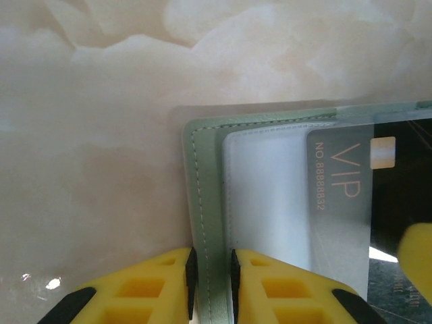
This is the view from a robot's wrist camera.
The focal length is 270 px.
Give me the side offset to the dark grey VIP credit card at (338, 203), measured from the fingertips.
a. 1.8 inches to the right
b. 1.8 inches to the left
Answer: a
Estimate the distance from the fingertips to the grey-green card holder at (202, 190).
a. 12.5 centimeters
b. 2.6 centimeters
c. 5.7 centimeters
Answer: b
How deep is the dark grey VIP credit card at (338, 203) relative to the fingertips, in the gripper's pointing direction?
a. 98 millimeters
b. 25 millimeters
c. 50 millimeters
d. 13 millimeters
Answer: d
